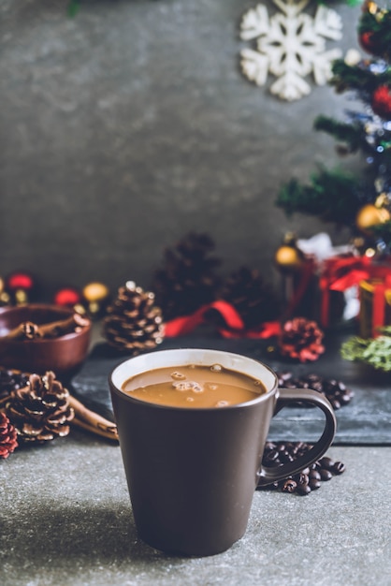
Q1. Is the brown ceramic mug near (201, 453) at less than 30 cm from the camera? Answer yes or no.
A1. No.

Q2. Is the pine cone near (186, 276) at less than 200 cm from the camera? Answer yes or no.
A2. Yes.

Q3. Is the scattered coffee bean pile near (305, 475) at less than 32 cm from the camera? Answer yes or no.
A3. No.

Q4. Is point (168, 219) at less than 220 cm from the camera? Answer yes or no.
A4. Yes.

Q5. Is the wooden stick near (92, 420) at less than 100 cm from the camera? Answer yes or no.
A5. Yes.

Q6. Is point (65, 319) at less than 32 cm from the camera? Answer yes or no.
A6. No.

